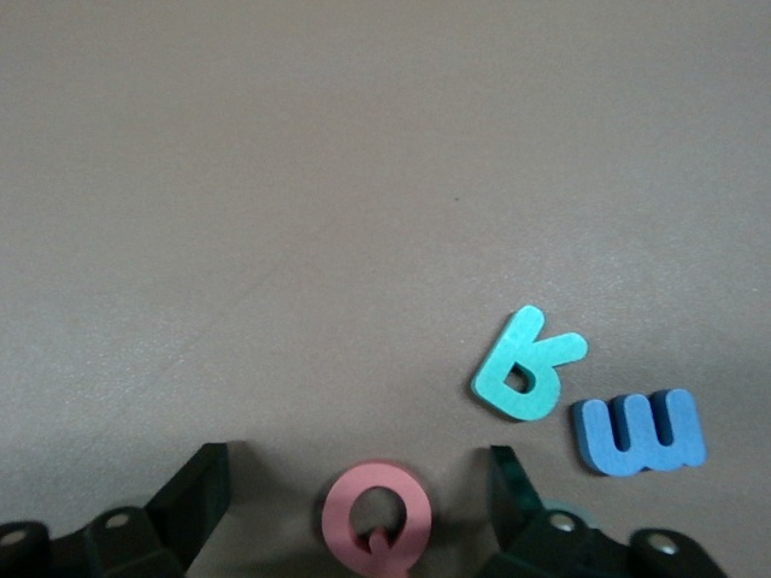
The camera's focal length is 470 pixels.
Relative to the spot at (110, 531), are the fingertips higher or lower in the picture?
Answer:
In the picture, the fingertips appear higher than the spot at (110, 531).
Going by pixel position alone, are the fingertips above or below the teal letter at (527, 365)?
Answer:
In the 2D image, the fingertips are below the teal letter at (527, 365).
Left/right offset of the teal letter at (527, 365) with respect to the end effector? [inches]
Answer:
About 2.1 in to the right, I think.
